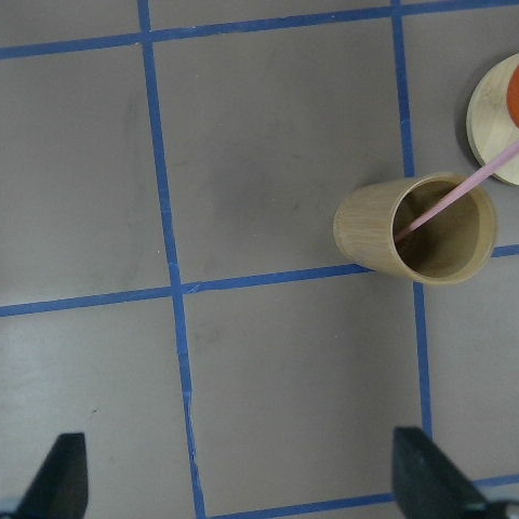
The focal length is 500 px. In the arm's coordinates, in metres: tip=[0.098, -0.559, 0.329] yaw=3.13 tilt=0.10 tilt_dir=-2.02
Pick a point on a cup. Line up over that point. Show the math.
Cup: at (442, 253)
Where the gripper would land: (198, 313)
Error right in the picture ~ 0.200 m
Error up in the picture ~ 0.053 m
Picture right, in the arm's axes = (cos(yaw), sin(yaw)) = (cos(3.13), sin(3.13)) = (-1.000, 0.012)
Picture up, in the arm's axes = (-sin(yaw), cos(yaw)) = (-0.012, -1.000)
Move = error right * picture right + error up * picture up = 0.200 * (-1.000, 0.012) + 0.053 * (-0.012, -1.000) = (-0.201, -0.051) m
Goal = tip + move = (0.098, -0.559) + (-0.201, -0.051) = (-0.103, -0.610) m
Distance to move = sqrt((-0.201)**2 + (-0.051)**2) = 0.207 m
Already lined up (within 0.02 m)? 0.207 >= 0.02, so no
